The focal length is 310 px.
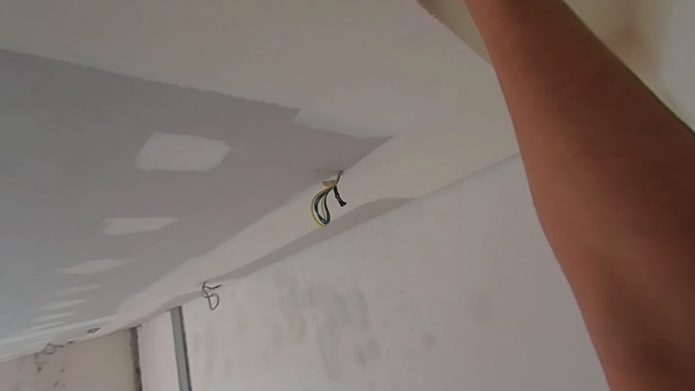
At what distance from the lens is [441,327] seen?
1.030 m

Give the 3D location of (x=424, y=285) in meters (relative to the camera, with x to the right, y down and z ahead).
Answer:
(0.266, 0.311, 1.066)

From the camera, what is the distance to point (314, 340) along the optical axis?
1400 millimetres

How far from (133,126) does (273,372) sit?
5.713 feet

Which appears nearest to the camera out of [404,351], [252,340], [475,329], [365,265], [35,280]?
[35,280]

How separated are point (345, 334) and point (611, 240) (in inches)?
49.64

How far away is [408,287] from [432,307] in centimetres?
10.2

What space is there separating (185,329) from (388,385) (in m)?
1.879

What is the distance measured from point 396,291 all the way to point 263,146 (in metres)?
0.857

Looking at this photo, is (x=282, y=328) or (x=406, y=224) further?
(x=282, y=328)

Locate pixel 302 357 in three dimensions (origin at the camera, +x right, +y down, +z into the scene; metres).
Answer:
(-0.217, 0.777, 1.485)

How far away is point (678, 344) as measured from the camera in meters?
0.138

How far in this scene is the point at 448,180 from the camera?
0.984 m

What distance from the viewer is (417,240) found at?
106.5 cm

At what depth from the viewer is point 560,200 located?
18.2 cm

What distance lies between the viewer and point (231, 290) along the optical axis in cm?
185.9

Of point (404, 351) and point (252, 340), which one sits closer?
point (404, 351)

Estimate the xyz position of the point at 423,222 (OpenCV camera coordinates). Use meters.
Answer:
(0.257, 0.093, 1.050)

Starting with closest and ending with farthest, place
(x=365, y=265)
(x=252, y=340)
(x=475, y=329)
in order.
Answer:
(x=475, y=329) → (x=365, y=265) → (x=252, y=340)

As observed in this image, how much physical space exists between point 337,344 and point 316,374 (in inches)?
9.71

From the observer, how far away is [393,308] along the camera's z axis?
112.8 cm

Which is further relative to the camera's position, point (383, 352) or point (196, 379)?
point (196, 379)

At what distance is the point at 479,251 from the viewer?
38.51 inches
